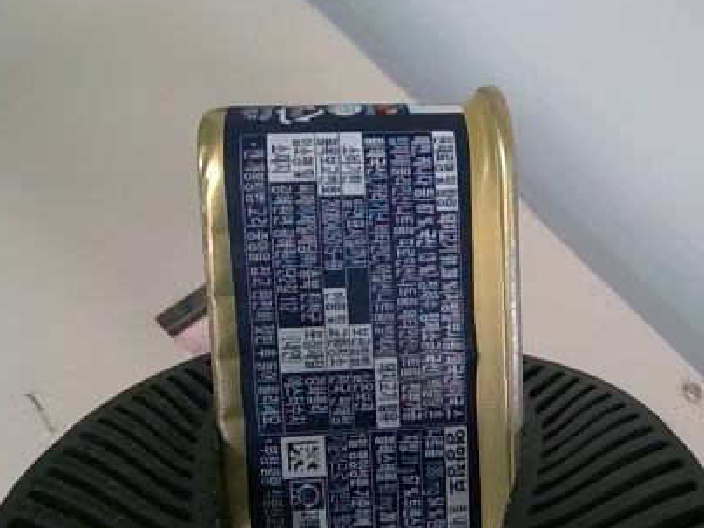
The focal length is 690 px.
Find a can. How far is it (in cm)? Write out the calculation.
Position in the image: (361, 234)
Opposite edges: (214, 369), (520, 347)
Size in the image = √((520 - 214)² + (369 - 347)²) = 307 px
True size ≈ 4.5 cm
Depth = focal length × true size / size in the image = 690 × 4.5 / 307 = 10.1 cm
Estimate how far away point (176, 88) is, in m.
0.422
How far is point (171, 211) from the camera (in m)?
0.386
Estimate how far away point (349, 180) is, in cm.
9.7
